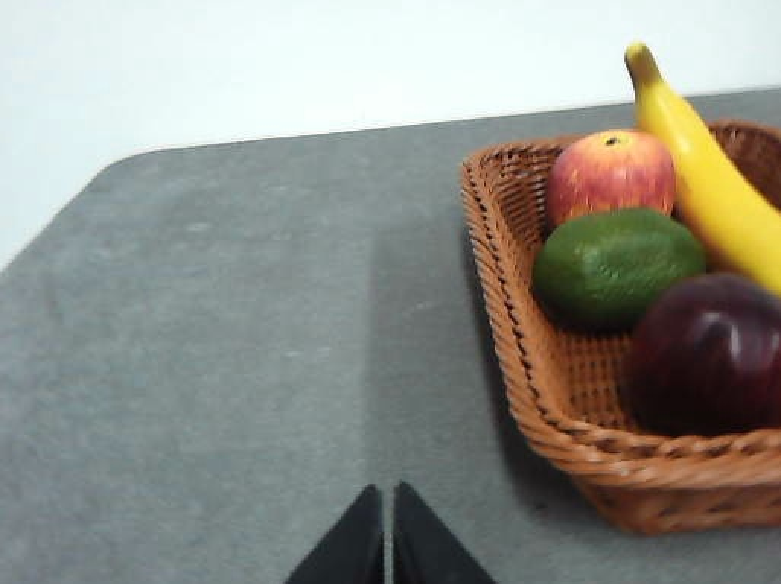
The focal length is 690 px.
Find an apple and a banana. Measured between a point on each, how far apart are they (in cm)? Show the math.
Apple: pixel (609, 175), depth ~ 35.8 cm
Banana: pixel (736, 201), depth ~ 35.7 cm
Offset in the image plane ~ 6.6 cm
Depth offset = 35.8 - 35.7 = 0.1 cm
Distance = sqrt(offset in the image plane**2 + depth offset**2) = sqrt(6.6**2 + 0.1**2) = 6.6 cm
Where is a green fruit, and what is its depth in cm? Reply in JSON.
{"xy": [617, 266], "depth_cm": 31.4}
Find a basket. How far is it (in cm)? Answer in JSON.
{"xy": [682, 482], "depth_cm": 19.8}
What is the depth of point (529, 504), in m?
0.269
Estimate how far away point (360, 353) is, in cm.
36.7
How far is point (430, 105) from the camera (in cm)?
69.7
